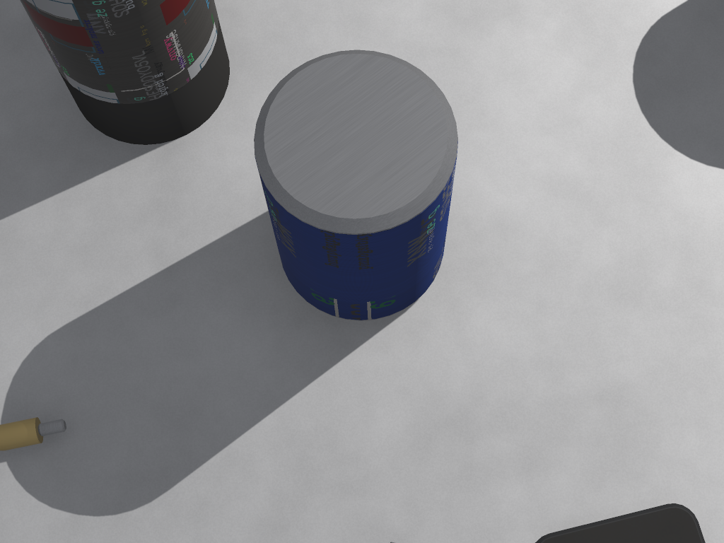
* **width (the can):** 0.071m.
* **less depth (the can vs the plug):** The can.
